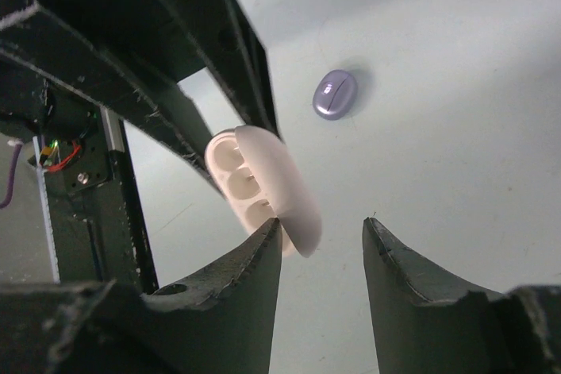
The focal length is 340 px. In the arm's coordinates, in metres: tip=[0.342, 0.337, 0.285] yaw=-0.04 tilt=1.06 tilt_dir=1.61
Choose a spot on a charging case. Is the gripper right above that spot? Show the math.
Charging case: at (255, 171)
Spot straight below the gripper: (323, 224)
Offset right in the image ≈ -0.026 m
Offset up in the image ≈ 0.021 m
Image right, in the arm's axes = (cos(yaw), sin(yaw)) = (cos(-0.04), sin(-0.04)) = (0.999, -0.040)
Image up, in the arm's axes = (-sin(yaw), cos(yaw)) = (0.040, 0.999)
Move = offset right · image right + offset up · image up = -0.026 · (0.999, -0.040) + 0.021 · (0.040, 0.999) = (-0.025, 0.022) m
Goal = tip + move = (0.342, 0.337) + (-0.025, 0.022) = (0.317, 0.359) m
Length of the move = √((-0.025)² + 0.022²) = 0.033 m
Lined up (within 0.02 m)? 0.033 ≥ 0.02, so no
